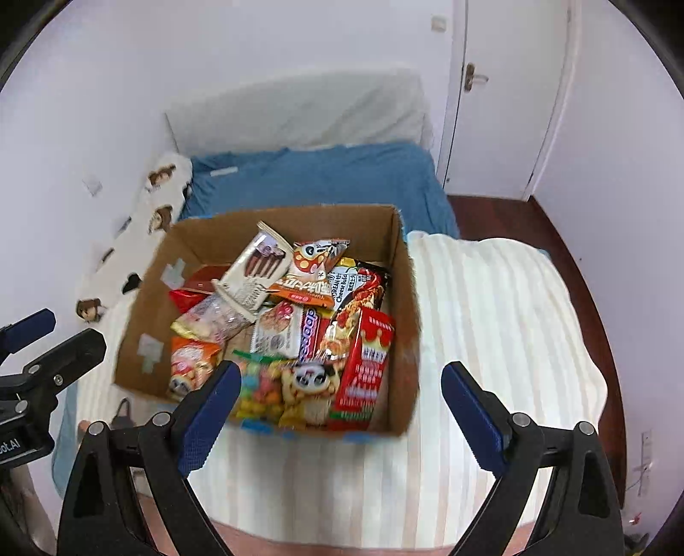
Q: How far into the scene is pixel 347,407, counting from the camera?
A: That's 9.8 in.
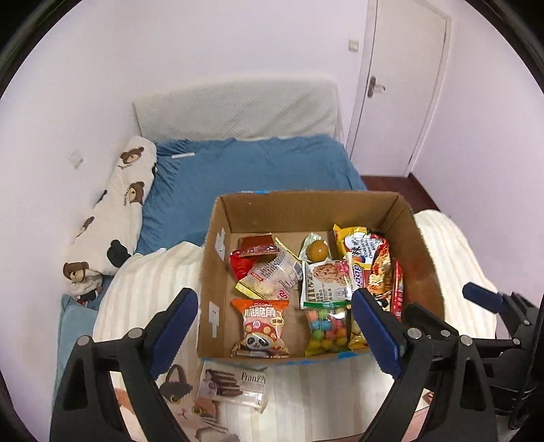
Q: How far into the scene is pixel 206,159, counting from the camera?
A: That's 47.2 in.
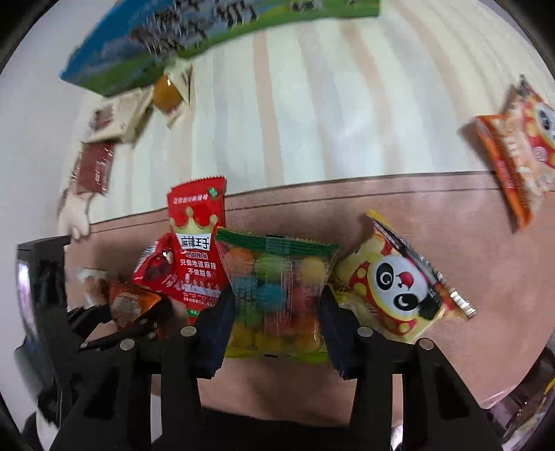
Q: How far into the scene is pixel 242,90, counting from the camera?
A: That's 5.6 in.
